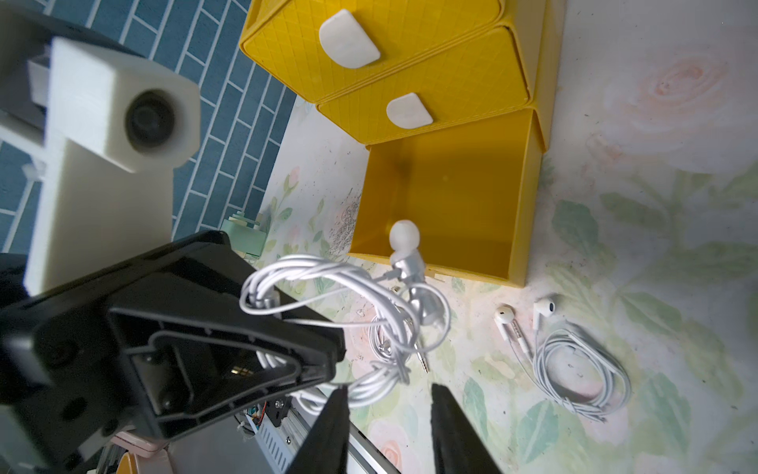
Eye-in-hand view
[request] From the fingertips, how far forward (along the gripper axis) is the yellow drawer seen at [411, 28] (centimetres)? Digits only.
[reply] 14.5
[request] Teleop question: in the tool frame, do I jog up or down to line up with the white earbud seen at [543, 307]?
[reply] down
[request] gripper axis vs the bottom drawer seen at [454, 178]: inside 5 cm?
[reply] No
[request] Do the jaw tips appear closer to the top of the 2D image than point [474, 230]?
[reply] No
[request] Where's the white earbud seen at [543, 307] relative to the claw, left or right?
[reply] right
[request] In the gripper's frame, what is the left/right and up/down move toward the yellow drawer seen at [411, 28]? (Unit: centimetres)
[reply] right: 1.7, then up: 12.7
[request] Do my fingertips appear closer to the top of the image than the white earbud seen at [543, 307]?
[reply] No
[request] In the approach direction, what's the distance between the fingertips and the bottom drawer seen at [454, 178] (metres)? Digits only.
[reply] 0.258
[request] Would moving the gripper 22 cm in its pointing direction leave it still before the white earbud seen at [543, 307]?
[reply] No
